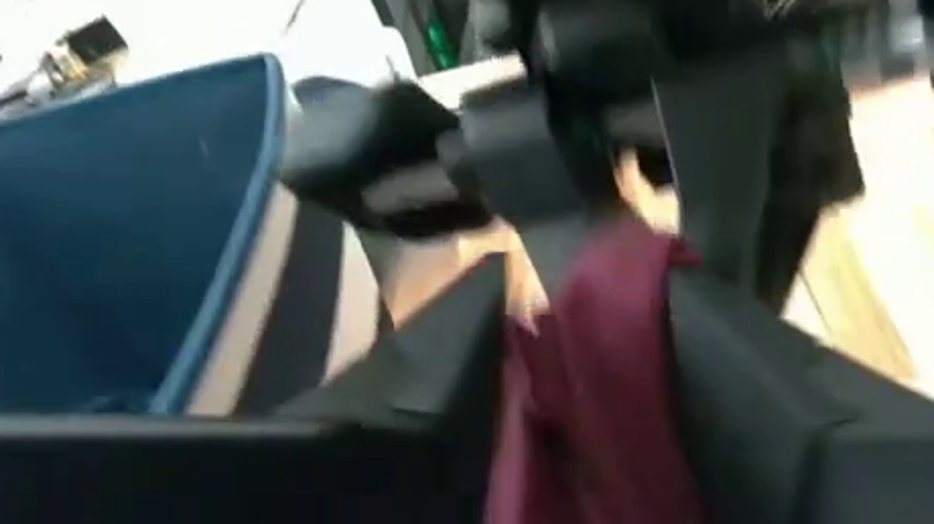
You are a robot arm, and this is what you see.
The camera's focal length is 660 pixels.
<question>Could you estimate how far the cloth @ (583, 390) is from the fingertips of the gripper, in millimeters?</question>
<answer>roughly 23 millimeters</answer>
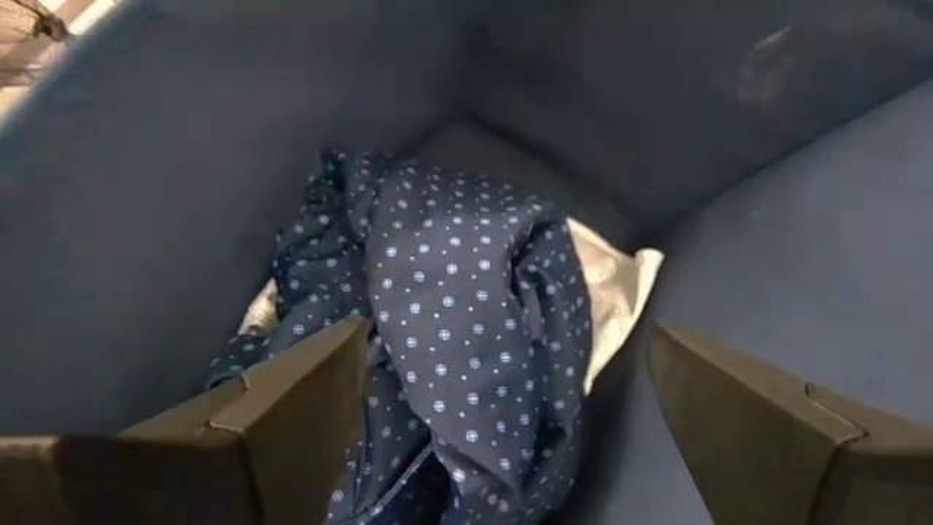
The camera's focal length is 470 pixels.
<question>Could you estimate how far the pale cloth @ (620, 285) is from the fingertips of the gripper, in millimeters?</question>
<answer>roughly 277 millimeters</answer>
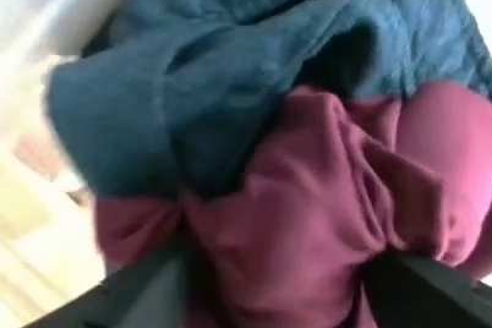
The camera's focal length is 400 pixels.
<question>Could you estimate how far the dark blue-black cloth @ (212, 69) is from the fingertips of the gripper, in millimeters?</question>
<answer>roughly 50 millimeters</answer>
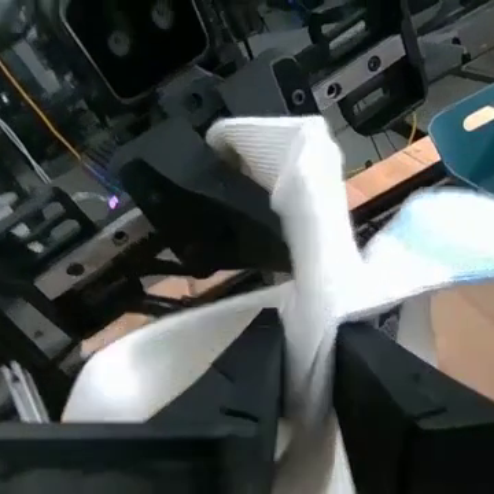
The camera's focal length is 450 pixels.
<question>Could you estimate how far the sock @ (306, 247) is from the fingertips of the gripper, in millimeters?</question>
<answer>roughly 24 millimeters</answer>
